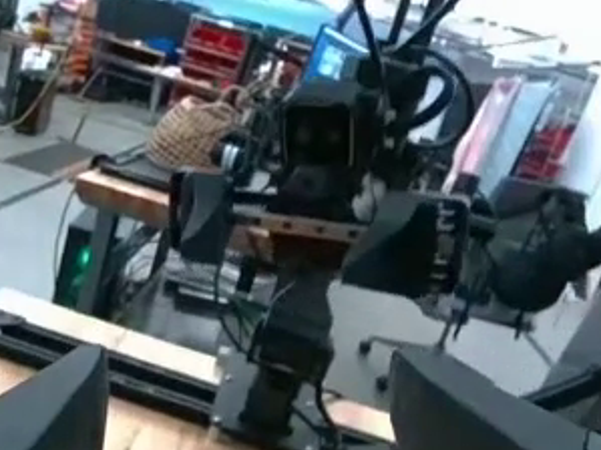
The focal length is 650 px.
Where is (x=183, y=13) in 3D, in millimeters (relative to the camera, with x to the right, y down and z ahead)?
(-969, -1733, 5353)

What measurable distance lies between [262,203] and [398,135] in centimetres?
9.4

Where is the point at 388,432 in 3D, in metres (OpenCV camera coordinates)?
(0.107, 0.259, 0.818)

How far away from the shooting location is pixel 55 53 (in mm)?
5436

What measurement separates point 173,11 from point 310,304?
511.1cm

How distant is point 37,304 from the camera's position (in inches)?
33.15

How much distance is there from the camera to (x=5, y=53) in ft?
17.852

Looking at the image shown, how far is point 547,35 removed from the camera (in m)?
4.849

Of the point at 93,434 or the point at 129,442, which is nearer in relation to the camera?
the point at 93,434

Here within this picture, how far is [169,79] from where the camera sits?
5320mm

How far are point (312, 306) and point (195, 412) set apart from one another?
0.182 m

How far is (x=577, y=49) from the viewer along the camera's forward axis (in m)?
4.815

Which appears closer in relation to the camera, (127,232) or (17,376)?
(17,376)

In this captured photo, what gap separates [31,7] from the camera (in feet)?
17.401

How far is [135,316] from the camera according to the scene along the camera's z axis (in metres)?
2.562

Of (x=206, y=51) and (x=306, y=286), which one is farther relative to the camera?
(x=206, y=51)

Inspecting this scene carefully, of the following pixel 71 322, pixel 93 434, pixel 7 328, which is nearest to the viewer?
pixel 93 434

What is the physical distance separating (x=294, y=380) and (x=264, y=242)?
0.345 metres

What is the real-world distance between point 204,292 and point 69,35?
11.540ft

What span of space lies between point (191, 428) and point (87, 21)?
5.302m

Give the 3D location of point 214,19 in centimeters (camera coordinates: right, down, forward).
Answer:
(-71.3, -165.4, 529.6)

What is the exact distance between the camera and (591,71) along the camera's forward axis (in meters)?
4.803

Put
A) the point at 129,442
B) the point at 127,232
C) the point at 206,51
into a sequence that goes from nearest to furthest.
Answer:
the point at 129,442, the point at 127,232, the point at 206,51
